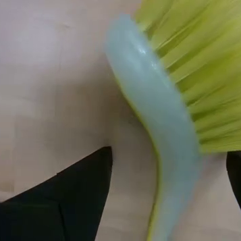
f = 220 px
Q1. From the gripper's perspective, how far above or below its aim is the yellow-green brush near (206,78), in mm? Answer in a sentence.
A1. In the end effector frame, the vertical misalignment between the approach axis and the yellow-green brush near (206,78) is 42mm up.

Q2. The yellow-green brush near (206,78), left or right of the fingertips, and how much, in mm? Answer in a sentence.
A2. The lateral offset of the yellow-green brush near (206,78) from the gripper fingertips is 10mm right.

